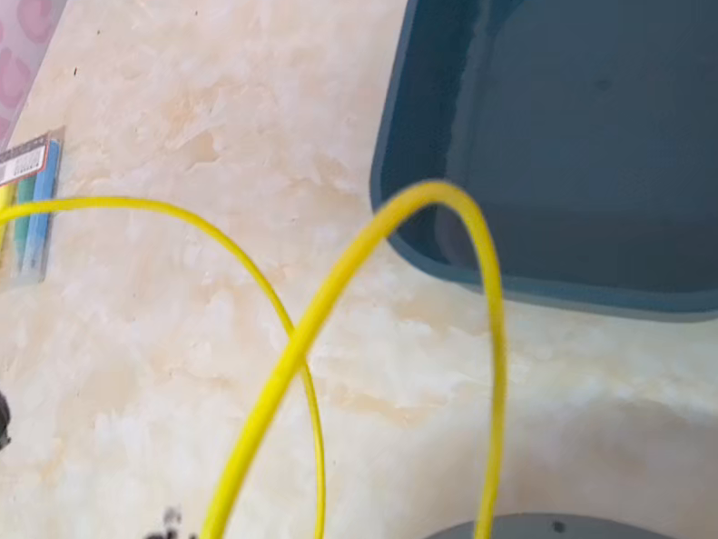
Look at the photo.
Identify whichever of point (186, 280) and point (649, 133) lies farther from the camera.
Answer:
For point (186, 280) versus point (649, 133), the deeper object is point (186, 280).
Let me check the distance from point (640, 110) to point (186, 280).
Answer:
The distance of point (640, 110) from point (186, 280) is about 272mm.
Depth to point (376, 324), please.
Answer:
The z-distance from the camera to point (376, 324) is 359mm.
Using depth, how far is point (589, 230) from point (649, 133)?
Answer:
A string stretched from point (589, 230) to point (649, 133) would measure 51mm.
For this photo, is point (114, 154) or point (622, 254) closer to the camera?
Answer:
Of point (114, 154) and point (622, 254), nearest the camera position is point (622, 254).
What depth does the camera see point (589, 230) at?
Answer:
The distance between the lens and point (589, 230) is 334mm.
